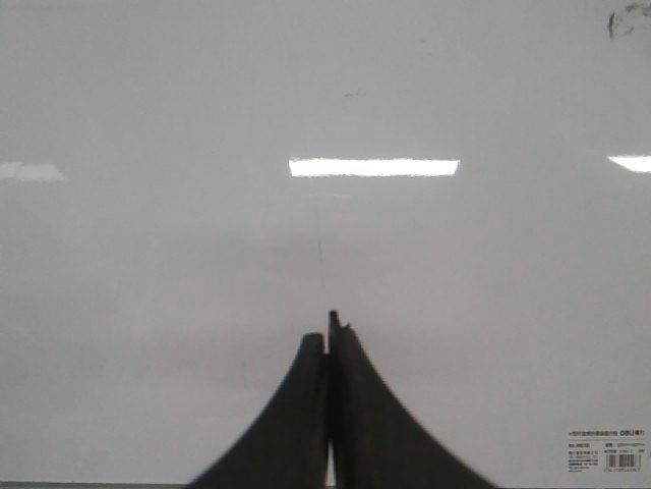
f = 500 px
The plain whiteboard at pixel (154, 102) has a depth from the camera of 31.4 cm.
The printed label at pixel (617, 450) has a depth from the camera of 32.0 cm.
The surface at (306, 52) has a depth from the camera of 31.0 cm.
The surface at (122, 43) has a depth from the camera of 31.2 cm.
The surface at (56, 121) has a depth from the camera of 31.6 cm.
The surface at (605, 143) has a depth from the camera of 30.9 cm.
